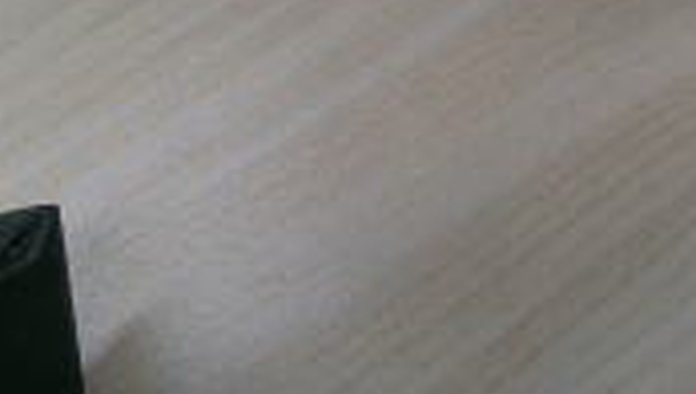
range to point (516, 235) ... 10.6 cm
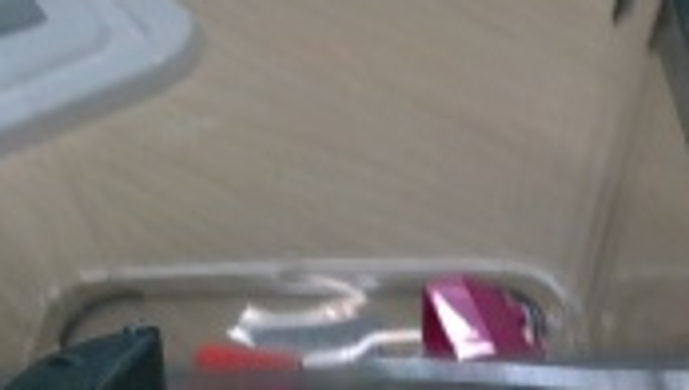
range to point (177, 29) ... 27.9 cm
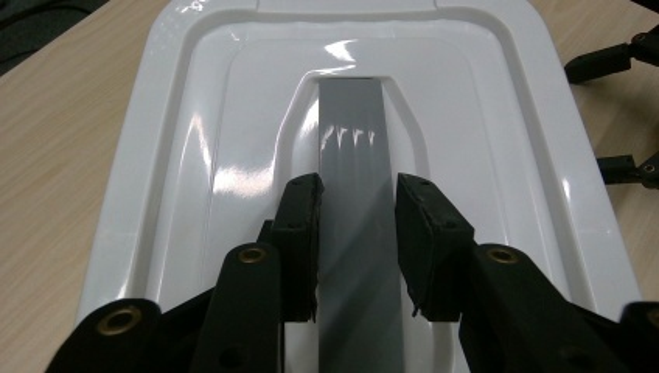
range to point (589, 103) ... 28.5 cm
